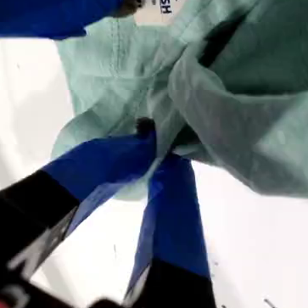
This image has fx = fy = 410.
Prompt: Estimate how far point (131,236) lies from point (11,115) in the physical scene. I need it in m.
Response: 0.126 m.

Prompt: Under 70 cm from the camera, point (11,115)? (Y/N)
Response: Y.

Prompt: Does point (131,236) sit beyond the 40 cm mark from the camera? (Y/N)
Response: N.

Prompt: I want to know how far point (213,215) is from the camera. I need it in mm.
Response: 225 mm.

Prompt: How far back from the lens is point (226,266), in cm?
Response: 23.2 cm.

